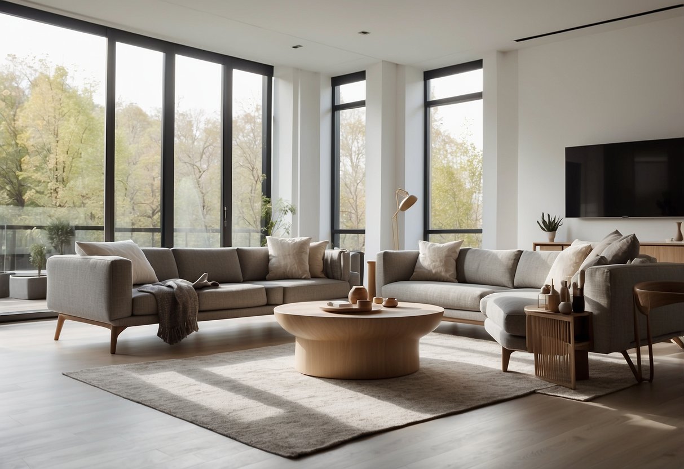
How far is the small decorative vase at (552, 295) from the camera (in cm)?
339.6
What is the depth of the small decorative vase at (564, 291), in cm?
339.5
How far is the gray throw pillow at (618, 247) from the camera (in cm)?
383.6
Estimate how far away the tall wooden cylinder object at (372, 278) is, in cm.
641.8
